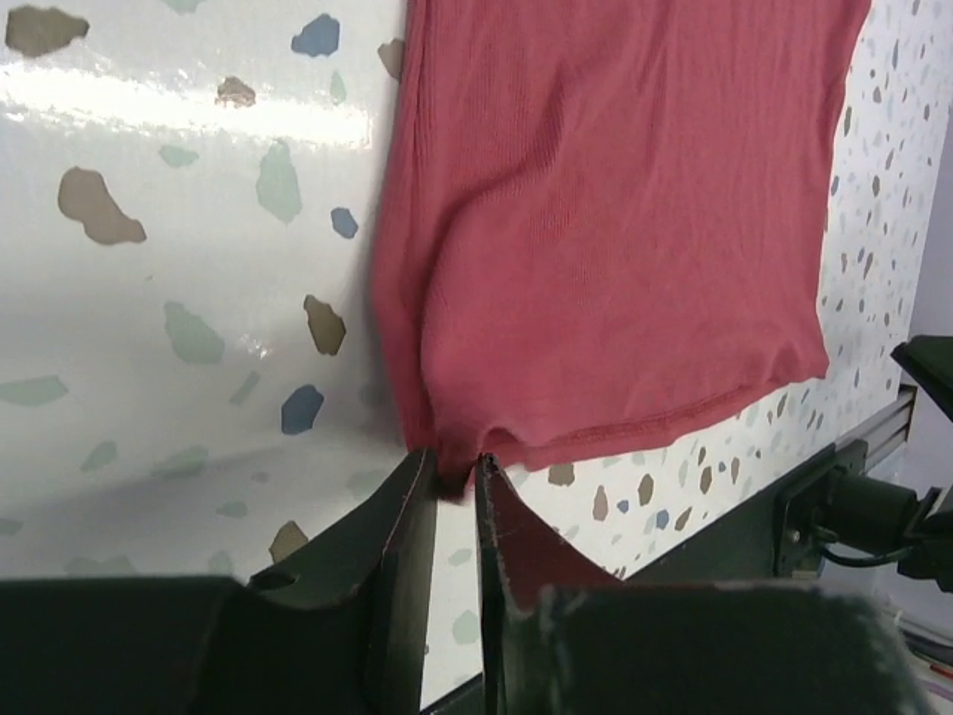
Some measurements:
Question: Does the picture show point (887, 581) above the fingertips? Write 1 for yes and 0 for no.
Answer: 0.

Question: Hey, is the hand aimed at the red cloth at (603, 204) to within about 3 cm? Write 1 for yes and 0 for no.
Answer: 0

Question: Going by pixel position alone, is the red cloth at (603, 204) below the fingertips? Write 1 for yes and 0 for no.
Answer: 0.

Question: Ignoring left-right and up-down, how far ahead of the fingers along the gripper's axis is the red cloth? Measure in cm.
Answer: 13.1 cm.

